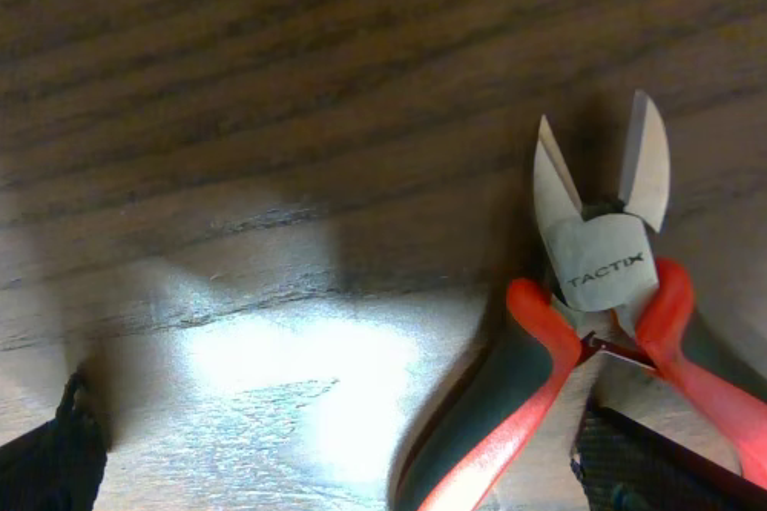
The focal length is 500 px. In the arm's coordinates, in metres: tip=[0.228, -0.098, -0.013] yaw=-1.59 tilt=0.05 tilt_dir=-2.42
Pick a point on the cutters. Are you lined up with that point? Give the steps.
Cutters: at (603, 301)
Going straight down, the gripper lands at: (334, 440)
Error right in the image ≈ 0.037 m
Error up in the image ≈ 0.039 m
Image right, in the arm's axes = (cos(yaw), sin(yaw)) = (cos(-1.59), sin(-1.59)) = (-0.019, -1.000)
Image up, in the arm's axes = (-sin(yaw), cos(yaw)) = (1.000, -0.019)
Move = error right × image right + error up × image up = 0.037 × (-0.019, -1.000) + 0.039 × (1.000, -0.019) = (0.038, -0.038) m
Goal = tip + move = (0.228, -0.098) + (0.038, -0.038) = (0.266, -0.136) m
Distance to move = √(0.038² + (-0.038)²) = 0.054 m
Lined up (within 0.02 m)? 0.054 ≥ 0.02, so no
